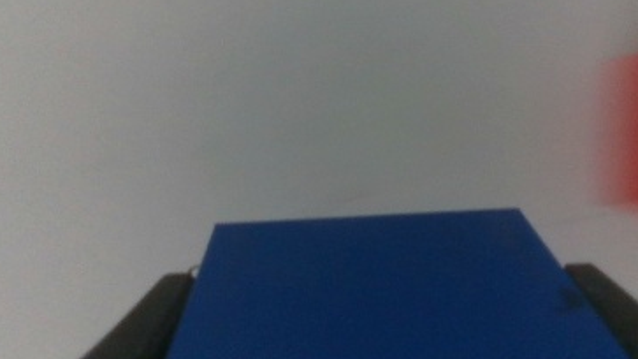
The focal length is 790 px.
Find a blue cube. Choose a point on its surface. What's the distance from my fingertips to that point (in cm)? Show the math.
Where the fingertips would meet: pixel (382, 334), depth ≈ 11.9 cm
Blue cube: pixel (389, 328), depth ≈ 10.1 cm
Ahead = object depth - fingertip depth = 10.1 - 11.9 = -1.8 cm
Right of the fingertips ≈ 0.0 cm
Down from the fingertips ≈ -0.6 cm
Distance = sqrt(ahead^2 + right^2 + down^2) = sqrt((-1.8)^2 + 0.0^2 + (-0.6)^2) = 1.9 cm
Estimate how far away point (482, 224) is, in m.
0.134
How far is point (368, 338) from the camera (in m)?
0.099
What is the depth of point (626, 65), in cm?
27.2
